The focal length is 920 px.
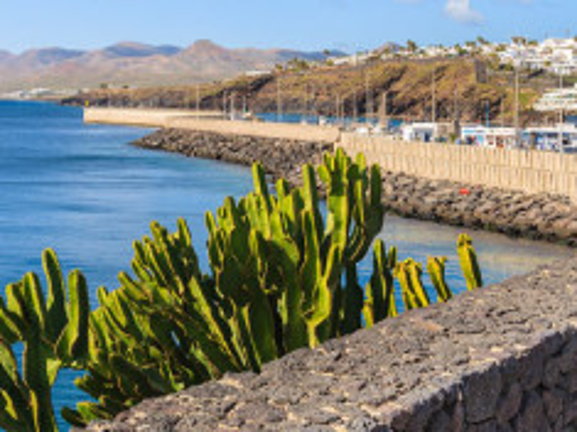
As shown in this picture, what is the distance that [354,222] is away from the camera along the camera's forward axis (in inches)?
291

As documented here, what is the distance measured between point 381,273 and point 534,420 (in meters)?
3.55

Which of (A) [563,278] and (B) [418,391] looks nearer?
(B) [418,391]

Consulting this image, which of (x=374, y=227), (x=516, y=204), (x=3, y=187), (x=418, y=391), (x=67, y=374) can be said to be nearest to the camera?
(x=418, y=391)

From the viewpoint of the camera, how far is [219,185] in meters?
50.1

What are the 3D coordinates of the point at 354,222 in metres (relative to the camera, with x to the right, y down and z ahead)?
(0.53, 0.04, 7.39)

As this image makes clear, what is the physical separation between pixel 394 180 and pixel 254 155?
22.4 m

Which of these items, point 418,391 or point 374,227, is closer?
point 418,391

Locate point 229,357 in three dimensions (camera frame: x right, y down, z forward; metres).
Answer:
(-0.43, 1.03, 6.98)

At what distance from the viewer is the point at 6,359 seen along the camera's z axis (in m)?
5.99

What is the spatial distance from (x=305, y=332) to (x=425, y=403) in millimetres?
3051

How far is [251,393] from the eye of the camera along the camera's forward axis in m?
4.17

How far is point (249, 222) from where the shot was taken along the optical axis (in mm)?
7176

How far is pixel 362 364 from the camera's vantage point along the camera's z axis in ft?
14.8

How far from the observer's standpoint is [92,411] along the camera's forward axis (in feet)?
23.8

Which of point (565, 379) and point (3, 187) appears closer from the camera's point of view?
point (565, 379)

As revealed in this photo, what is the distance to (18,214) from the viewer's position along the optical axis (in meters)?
36.3

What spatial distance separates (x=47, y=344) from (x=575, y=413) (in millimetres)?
3276

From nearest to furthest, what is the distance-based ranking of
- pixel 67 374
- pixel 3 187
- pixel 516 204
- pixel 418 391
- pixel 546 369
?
pixel 418 391 → pixel 546 369 → pixel 67 374 → pixel 516 204 → pixel 3 187

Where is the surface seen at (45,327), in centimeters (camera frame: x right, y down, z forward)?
(-157, 71, 610)

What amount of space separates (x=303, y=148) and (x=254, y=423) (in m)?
59.3

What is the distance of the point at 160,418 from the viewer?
3856mm

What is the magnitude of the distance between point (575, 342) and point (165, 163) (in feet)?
201
